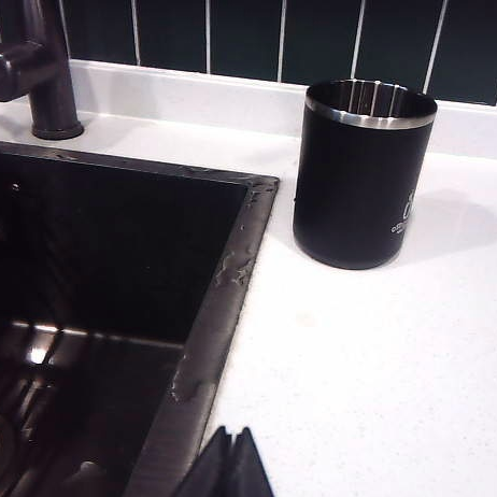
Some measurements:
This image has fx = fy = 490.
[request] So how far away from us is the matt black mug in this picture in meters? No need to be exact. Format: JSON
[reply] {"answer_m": 0.30}
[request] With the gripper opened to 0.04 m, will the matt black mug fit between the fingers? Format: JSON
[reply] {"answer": false}
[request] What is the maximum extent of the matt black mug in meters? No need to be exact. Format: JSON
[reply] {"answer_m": 0.13}
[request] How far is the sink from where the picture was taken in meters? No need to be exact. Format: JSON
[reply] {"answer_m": 0.48}
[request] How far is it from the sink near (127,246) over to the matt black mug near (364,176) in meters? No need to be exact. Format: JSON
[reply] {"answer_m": 0.27}
